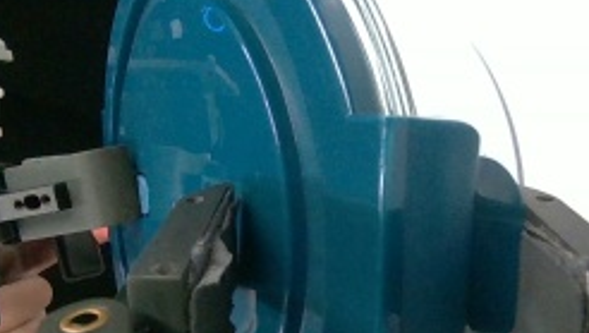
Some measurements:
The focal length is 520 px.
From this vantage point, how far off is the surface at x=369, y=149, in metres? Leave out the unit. 0.071
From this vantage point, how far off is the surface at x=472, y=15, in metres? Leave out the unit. 0.189
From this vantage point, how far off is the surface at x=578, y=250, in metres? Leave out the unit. 0.069
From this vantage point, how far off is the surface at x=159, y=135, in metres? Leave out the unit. 0.161
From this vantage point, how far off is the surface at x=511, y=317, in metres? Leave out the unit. 0.082
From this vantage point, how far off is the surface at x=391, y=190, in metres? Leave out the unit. 0.069
